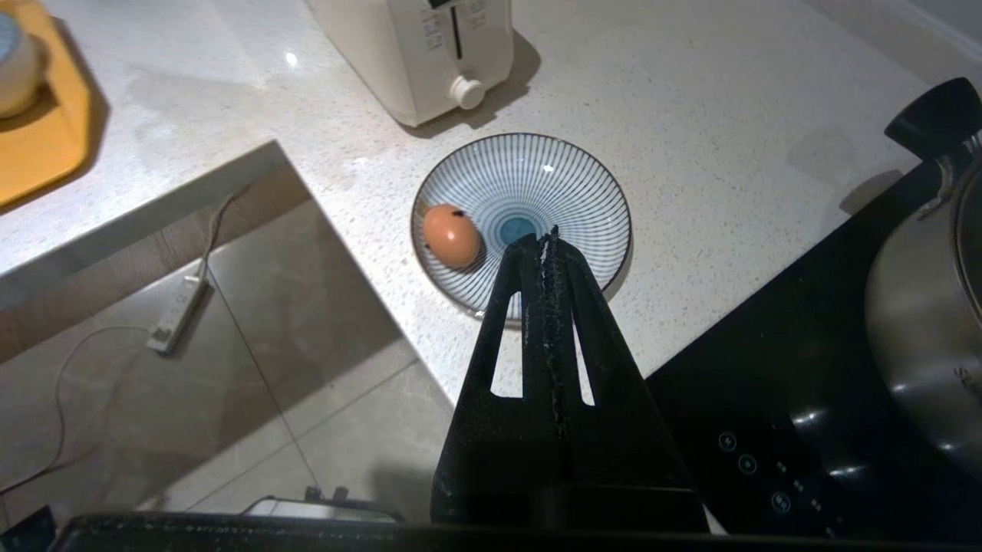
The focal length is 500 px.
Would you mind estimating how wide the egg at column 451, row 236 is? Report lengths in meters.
0.038 meters

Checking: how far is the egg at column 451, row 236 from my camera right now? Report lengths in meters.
0.388 meters

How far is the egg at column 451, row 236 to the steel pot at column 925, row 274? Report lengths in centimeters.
31.8 centimeters

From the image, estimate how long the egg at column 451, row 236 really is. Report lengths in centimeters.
5.5 centimeters

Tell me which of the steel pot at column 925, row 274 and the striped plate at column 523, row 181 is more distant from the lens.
the striped plate

